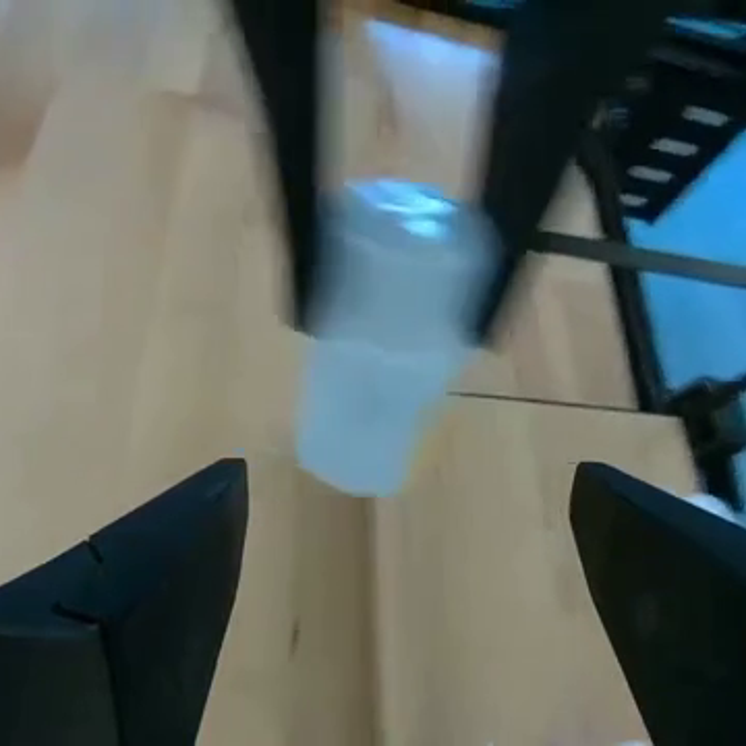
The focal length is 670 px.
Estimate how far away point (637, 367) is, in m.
0.483
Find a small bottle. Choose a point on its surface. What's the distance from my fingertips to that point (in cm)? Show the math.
Where the fingertips would meet: at (412, 496), depth: about 11.0 cm
Small bottle: at (411, 249), depth: about 12.1 cm
Forward = object depth - fingertip depth = 12.1 - 11.0 = 1.1 cm
Right of the fingertips: about 0.1 cm
Down from the fingertips: about -4.2 cm
Distance = sqrt(forward^2 + right^2 + down^2) = sqrt(1.1^2 + 0.1^2 + (-4.2)^2) = 4.3 cm
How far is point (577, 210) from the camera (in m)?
0.556
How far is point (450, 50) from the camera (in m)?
0.611
